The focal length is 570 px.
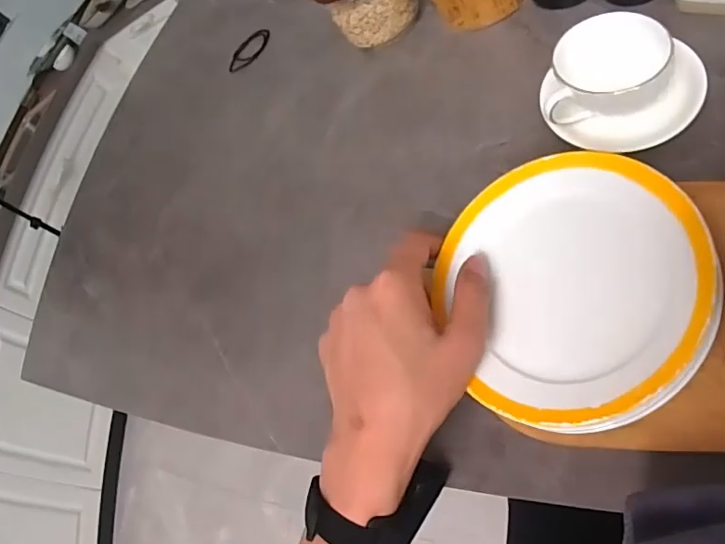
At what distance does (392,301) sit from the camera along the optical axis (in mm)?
325

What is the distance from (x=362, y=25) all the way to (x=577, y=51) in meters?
0.269

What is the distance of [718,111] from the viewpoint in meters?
0.371

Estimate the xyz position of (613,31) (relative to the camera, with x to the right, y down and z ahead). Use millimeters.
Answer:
(173, -189, 379)

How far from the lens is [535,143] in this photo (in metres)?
0.451

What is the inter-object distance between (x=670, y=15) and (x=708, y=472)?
0.401 m

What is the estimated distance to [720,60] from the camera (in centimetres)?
39.2

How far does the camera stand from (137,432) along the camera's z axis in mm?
2052

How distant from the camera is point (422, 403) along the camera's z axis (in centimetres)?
30.8

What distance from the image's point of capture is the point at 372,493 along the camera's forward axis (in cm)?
30.3

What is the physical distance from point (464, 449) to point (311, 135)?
393mm

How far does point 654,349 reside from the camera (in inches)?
11.20

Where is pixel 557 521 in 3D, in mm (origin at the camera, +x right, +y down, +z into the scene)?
(171, 230, 468)

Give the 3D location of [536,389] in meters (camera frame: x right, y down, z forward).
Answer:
(0.100, 0.068, 0.315)

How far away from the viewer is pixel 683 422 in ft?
0.934
